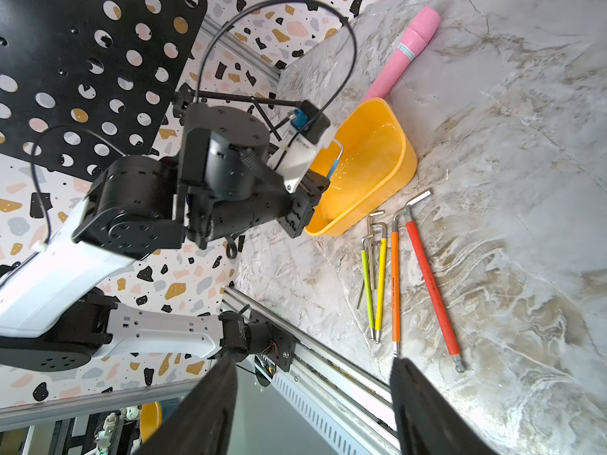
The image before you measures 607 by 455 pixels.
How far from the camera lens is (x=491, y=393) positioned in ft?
0.925

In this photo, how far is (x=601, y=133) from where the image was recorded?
0.251 meters

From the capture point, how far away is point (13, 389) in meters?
0.593

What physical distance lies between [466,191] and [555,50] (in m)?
0.181

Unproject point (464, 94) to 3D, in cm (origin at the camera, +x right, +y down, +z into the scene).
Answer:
(24.3, -18.7, 37.0)

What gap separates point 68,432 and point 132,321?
2.063 feet

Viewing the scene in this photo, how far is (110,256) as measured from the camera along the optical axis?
242mm

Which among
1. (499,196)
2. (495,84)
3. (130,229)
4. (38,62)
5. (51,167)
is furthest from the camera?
(51,167)

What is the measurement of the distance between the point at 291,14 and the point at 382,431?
88.2 cm

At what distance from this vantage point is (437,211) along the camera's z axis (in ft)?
1.216

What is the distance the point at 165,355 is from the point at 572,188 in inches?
37.53

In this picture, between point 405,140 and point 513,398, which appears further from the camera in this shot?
point 405,140

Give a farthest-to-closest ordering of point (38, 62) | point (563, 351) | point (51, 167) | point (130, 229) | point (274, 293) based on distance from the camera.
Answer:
1. point (274, 293)
2. point (51, 167)
3. point (38, 62)
4. point (563, 351)
5. point (130, 229)

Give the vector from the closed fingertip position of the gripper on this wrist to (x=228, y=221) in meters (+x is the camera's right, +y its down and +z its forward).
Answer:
(-0.080, -0.056, 0.168)

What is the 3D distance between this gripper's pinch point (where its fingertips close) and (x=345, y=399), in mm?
408

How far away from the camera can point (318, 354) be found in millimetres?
506

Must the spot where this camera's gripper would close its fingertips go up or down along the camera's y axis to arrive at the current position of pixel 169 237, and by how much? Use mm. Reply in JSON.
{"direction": "up", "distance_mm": 41}

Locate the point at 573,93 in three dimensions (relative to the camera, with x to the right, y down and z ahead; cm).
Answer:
(30.8, -14.2, 27.4)

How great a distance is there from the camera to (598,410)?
22.1 cm

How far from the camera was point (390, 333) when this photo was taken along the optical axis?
39.1 centimetres

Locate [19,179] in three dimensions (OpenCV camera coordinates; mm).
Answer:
(-625, -100, 588)

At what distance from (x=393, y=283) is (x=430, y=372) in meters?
0.119

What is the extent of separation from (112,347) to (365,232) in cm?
42.4

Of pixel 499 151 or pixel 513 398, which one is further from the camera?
pixel 499 151

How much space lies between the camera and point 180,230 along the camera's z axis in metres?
0.236

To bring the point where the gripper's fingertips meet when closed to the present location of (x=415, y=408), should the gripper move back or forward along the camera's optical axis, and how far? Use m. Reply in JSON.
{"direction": "back", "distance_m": 0.023}
